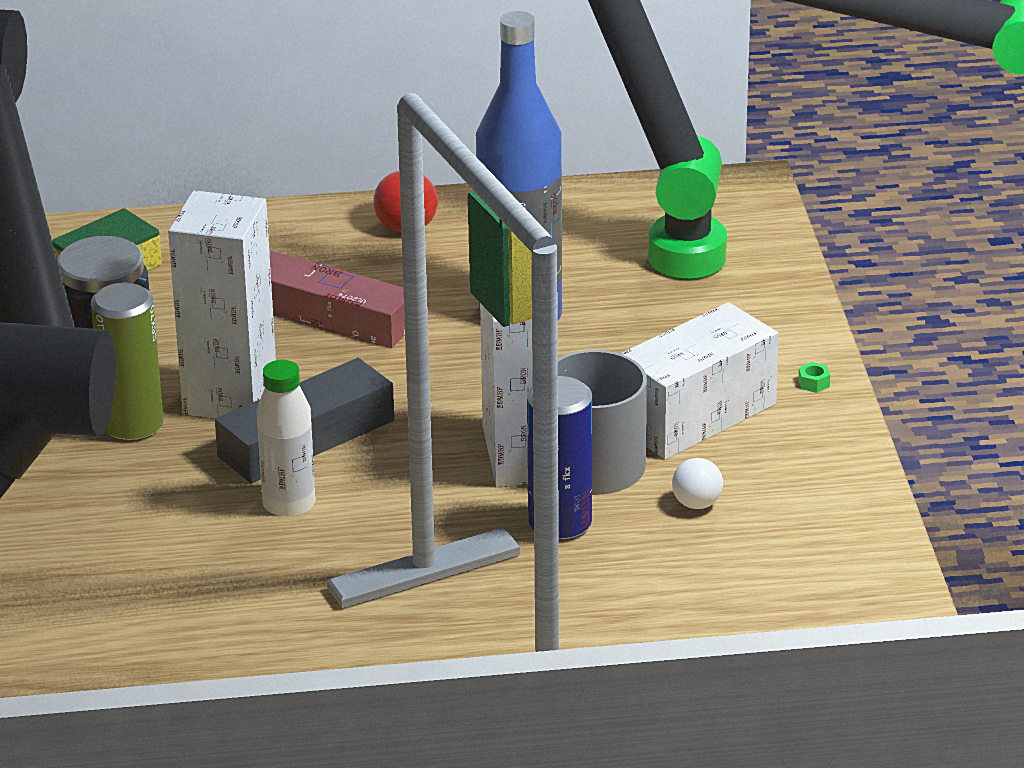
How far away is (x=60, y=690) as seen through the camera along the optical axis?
2.673 metres

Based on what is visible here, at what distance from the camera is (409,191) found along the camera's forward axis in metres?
2.578

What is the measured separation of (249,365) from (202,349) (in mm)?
43

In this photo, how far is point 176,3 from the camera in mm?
3457

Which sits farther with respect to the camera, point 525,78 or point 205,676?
point 525,78

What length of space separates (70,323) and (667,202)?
77.7 centimetres

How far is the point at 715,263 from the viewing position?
315.7 centimetres

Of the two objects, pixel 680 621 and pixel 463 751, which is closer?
pixel 463 751

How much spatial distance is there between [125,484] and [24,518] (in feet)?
0.307

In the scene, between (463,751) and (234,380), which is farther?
(234,380)

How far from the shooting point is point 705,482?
9.302ft

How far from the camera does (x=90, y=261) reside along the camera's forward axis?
2994 mm

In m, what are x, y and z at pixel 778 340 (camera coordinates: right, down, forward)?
(0.231, -0.038, 2.951)

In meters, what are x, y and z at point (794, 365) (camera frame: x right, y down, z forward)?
(0.252, -0.017, 3.040)

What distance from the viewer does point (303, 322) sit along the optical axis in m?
3.106

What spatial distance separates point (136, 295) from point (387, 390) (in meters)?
0.233

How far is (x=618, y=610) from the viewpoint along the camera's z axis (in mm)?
2749

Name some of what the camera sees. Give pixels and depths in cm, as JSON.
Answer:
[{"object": "nut", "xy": [814, 377], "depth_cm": 299.9}, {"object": "box", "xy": [706, 377], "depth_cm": 290.9}]
